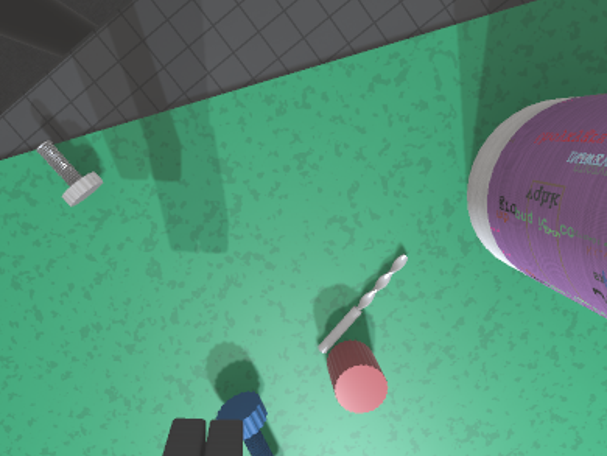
TCP correction for the drill bit at (x=360, y=307) - right 2 inches, then up 1 inch
tool tip to the drill bit at (x=360, y=307) along axis - 2 inches
the bolt at (x=254, y=419) lateral side vs the fingertips - right
the bolt at (x=70, y=175) left/right from fingers - left 2 inches
lateral correction for the cap at (x=357, y=377) - right
hand-cam up/down offset from the gripper axis to the bolt at (x=70, y=175) - up 3 inches
the bolt at (x=254, y=419) depth (from camera) - 7 inches
